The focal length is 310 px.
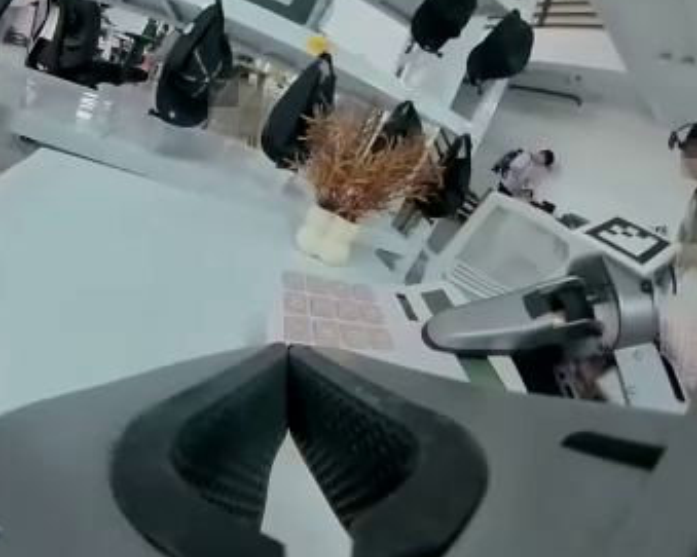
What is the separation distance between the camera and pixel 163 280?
284 millimetres

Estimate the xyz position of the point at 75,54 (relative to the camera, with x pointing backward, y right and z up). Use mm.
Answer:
(-774, -1163, 922)

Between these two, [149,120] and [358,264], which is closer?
[358,264]

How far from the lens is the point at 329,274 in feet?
1.594

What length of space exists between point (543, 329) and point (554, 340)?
13 mm

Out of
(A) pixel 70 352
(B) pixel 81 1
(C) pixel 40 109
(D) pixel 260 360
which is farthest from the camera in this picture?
(B) pixel 81 1

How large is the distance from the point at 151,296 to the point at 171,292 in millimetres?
23

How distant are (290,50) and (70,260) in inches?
26.84

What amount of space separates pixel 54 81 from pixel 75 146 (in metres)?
0.588

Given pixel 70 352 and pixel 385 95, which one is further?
pixel 385 95

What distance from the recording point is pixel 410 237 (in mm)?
1083

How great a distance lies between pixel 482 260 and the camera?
3.786ft

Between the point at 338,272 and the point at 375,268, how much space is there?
0.111 metres

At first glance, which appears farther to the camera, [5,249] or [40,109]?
[40,109]

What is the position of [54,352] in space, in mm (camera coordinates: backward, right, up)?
(-161, -196, -65)

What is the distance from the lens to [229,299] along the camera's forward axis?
0.320 metres

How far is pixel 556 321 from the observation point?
18.4 centimetres

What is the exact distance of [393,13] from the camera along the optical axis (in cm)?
106.4

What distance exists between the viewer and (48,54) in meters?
0.716

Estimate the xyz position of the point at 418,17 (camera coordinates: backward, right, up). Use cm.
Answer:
(-61.3, 21.0, 63.2)

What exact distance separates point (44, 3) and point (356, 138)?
1746 mm

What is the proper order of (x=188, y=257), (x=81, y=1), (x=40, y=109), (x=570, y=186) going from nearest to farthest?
(x=188, y=257)
(x=40, y=109)
(x=81, y=1)
(x=570, y=186)

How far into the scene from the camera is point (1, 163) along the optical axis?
765 mm
